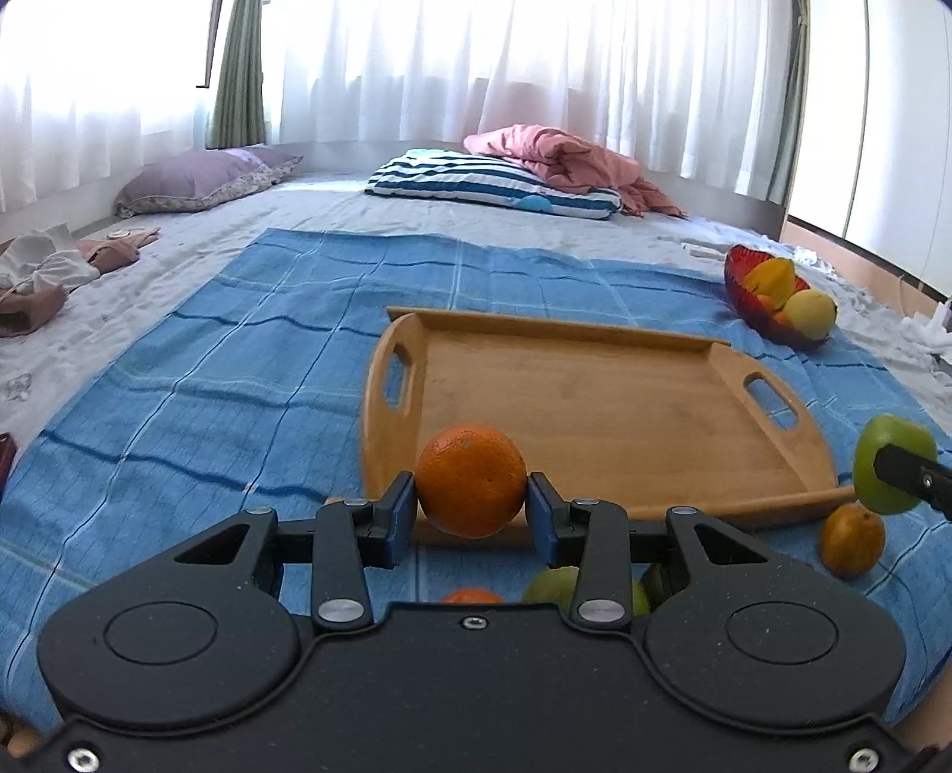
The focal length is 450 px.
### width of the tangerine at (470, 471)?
The tangerine at (470, 471) is approximately 36 millimetres in width.

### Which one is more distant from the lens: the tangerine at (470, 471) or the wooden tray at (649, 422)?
Depth comparison of the tangerine at (470, 471) and the wooden tray at (649, 422): the farther is the wooden tray.

